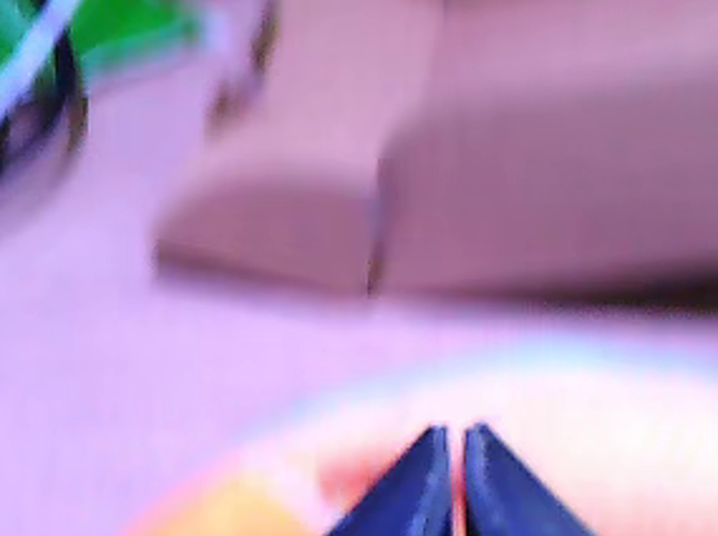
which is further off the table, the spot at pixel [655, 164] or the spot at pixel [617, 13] The spot at pixel [655, 164].
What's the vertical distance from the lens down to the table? Roughly 9.0 inches.
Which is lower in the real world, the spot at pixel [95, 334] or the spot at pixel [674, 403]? The spot at pixel [95, 334].
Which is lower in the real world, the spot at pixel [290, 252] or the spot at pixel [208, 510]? The spot at pixel [290, 252].
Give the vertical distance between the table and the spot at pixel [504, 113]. Roughly 2.7 inches.
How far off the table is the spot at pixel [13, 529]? Roughly 0.0 inches.
